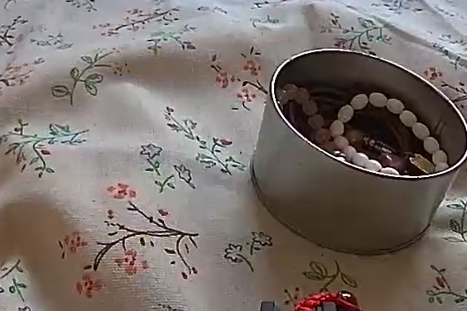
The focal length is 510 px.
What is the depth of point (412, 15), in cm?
39.1
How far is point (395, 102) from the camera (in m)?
0.28
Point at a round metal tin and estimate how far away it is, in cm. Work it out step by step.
Pixel: (342, 197)
Edges: (265, 108), (443, 197)
Size in pixels = √((443 − 265)² + (197 − 108)²) = 199 px
Physical size ≈ 8.8 cm
Depth = focal length × physical size ÷ size in pixels = 510 × 8.8 ÷ 199 = 22.6 cm
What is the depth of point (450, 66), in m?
0.31
